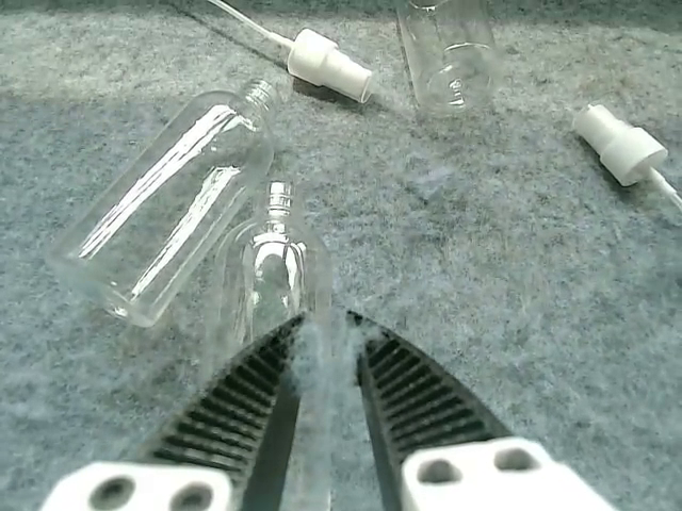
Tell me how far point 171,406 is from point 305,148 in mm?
126

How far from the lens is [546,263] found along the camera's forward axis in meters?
0.208

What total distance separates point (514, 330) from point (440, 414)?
11.4cm

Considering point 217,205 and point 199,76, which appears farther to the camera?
point 199,76

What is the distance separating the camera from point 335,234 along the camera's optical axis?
0.677ft

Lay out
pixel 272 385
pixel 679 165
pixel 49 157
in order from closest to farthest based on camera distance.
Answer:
1. pixel 272 385
2. pixel 49 157
3. pixel 679 165

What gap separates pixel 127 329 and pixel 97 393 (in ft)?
0.079

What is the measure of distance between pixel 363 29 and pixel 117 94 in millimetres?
137

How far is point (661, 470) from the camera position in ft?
0.560

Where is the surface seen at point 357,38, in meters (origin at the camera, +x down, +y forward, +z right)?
(-0.121, 0.269, 0.009)

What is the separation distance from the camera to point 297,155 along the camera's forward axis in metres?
0.225

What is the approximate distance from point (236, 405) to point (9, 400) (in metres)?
0.117

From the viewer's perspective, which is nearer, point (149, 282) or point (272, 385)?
point (272, 385)

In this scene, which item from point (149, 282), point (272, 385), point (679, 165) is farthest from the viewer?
point (679, 165)

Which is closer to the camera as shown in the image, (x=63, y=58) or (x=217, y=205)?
(x=217, y=205)

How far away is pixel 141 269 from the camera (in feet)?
0.530

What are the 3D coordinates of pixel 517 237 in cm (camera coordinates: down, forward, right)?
(-0.7, 21.3, 7.8)

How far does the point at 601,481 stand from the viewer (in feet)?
0.549

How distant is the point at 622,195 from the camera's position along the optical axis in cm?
23.0

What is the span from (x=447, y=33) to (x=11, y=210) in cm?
23.8

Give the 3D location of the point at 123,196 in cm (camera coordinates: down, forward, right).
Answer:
(-1.9, 16.1, -7.3)

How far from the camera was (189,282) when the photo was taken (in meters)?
0.189

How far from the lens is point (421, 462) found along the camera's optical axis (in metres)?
0.076
